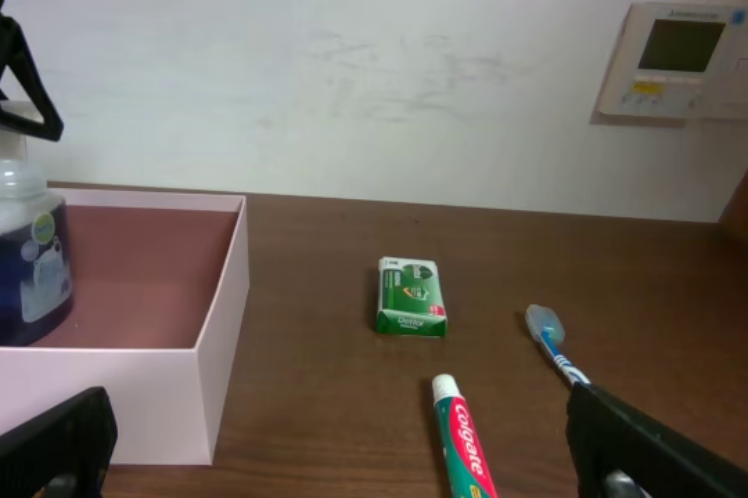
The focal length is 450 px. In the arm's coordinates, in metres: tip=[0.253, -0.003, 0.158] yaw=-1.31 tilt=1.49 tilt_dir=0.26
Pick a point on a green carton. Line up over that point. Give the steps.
Green carton: pixel (409, 305)
Going straight down, the gripper lands: below the image
Error right in the image ≈ 0.073 m
Error up in the image ≈ 0.238 m
Image right, in the arm's axes = (cos(yaw), sin(yaw)) = (cos(-1.31), sin(-1.31)) = (0.258, -0.966)
Image up, in the arm's axes = (-sin(yaw), cos(yaw)) = (0.966, 0.258)
Move = error right * image right + error up * image up = 0.073 * (0.258, -0.966) + 0.238 * (0.966, 0.258) = (0.249, -0.009) m
Goal = tip + move = (0.253, -0.003) + (0.249, -0.009) = (0.502, -0.012) m
Distance to move = sqrt(0.249^2 + (-0.009)^2) = 0.249 m
Lined up before the move (within 0.02 m)? 0.249 >= 0.02, so no
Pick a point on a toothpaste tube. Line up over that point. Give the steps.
Toothpaste tube: pixel (474, 464)
Going straight down, the gripper lands: below the image
Error right in the image ≈ 0.091 m
Error up in the image ≈ 0.097 m
Image right, in the arm's axes = (cos(yaw), sin(yaw)) = (cos(-1.31), sin(-1.31)) = (0.258, -0.966)
Image up, in the arm's axes = (-sin(yaw), cos(yaw)) = (0.966, 0.258)
Move = error right * image right + error up * image up = 0.091 * (0.258, -0.966) + 0.097 * (0.966, 0.258) = (0.117, -0.063) m
Goal = tip + move = (0.253, -0.003) + (0.117, -0.063) = (0.370, -0.066) m
Distance to move = sqrt(0.117^2 + (-0.063)^2) = 0.133 m
Lined up before the move (within 0.02 m)? 0.133 >= 0.02, so no
